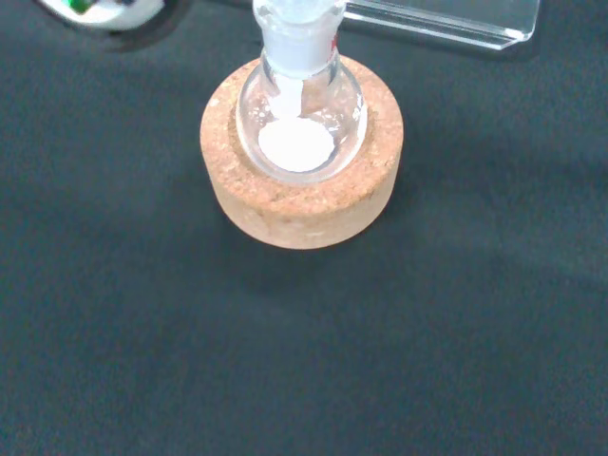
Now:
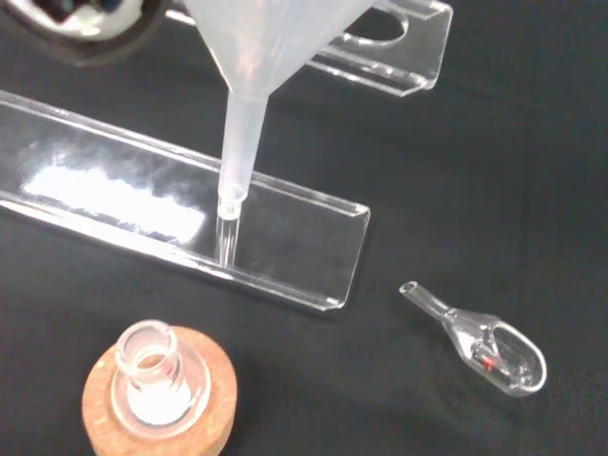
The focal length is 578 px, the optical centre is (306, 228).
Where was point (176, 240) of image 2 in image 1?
out of view
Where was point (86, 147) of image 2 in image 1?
out of view
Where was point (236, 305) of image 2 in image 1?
[376, 42]
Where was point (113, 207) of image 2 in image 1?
out of view
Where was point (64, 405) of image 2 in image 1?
[178, 169]
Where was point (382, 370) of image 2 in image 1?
[593, 106]
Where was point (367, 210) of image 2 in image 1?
out of view
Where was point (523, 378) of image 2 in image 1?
out of view
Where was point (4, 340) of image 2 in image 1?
[93, 101]
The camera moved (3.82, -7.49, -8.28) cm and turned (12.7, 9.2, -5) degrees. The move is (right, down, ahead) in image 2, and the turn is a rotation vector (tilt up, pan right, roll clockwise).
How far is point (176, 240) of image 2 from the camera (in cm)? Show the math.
Match in image 1: out of view, so can't triangulate
Estimated depth ≈ 40.4 cm
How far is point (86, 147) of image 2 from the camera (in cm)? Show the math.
Match in image 1: out of view, so can't triangulate
Estimated depth ≈ 44.3 cm
